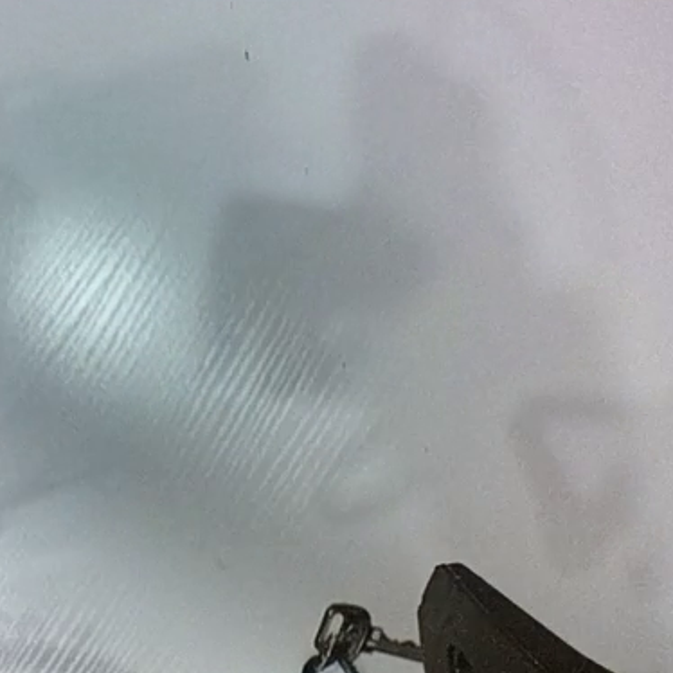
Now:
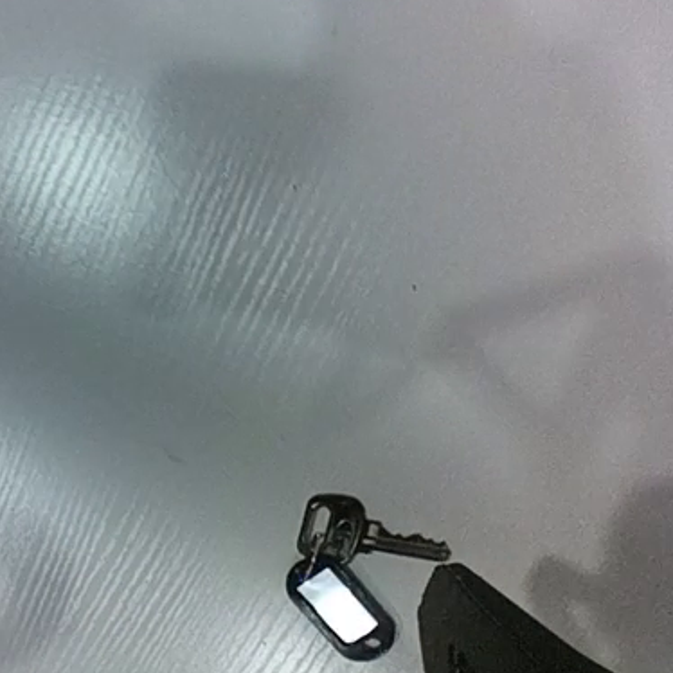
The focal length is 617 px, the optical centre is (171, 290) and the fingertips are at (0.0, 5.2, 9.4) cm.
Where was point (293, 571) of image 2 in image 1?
[308, 664]
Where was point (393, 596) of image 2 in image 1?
out of view
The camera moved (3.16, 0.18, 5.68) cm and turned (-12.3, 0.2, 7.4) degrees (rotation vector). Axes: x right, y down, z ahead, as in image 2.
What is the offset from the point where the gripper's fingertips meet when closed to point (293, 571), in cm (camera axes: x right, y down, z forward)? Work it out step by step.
Same point in image 1: (308, 664)
Lens distortion: too large to triangulate
Estimated depth ≈ 19.1 cm
Right of the camera ≈ 4.1 cm
Down from the camera ≈ 9.5 cm
From the fingertips = (right, down, depth) - fingertips = (4.1, 9.5, 19.1) - (0.0, 5.2, 9.4) = (4.1, 4.3, 9.7) cm
Between the fingers? no
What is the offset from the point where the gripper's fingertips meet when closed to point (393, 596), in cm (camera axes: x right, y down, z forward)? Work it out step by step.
Same point in image 1: out of view, so can't triangulate
Estimated depth ≈ 18.2 cm
Right of the camera ≈ 7.5 cm
Down from the camera ≈ 10.4 cm
From the fingertips = (right, down, depth) - fingertips = (7.5, 10.4, 18.2) - (0.0, 5.2, 9.4) = (7.5, 5.2, 8.8) cm
Between the fingers? no
